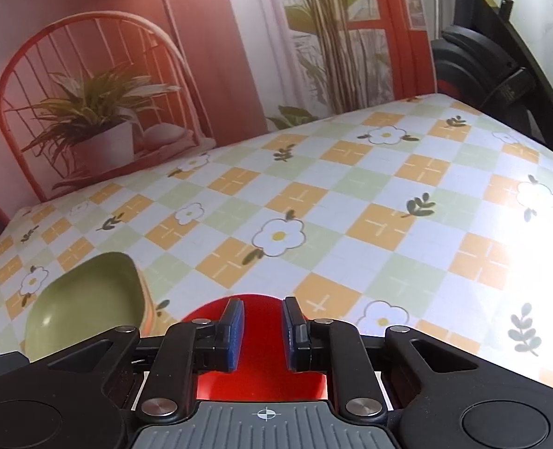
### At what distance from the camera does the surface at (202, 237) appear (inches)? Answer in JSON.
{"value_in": 15.9}

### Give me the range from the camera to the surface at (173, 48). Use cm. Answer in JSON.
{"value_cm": 56.1}

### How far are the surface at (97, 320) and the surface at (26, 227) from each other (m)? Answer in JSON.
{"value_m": 0.386}

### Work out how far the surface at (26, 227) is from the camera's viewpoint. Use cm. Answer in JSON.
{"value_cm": 55.6}

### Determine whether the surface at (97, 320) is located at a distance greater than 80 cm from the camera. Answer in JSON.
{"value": false}

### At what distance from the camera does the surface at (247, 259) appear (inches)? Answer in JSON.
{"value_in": 14.1}

